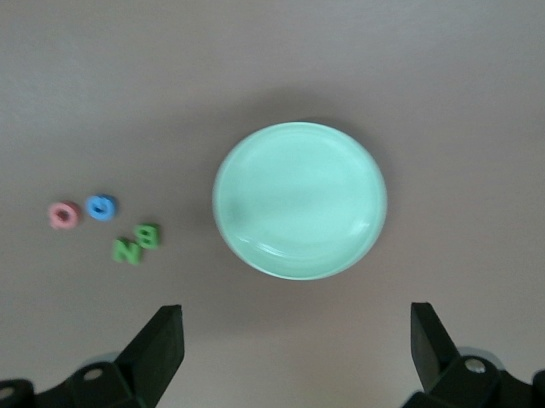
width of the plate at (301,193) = 20 cm
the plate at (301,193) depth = 47 cm
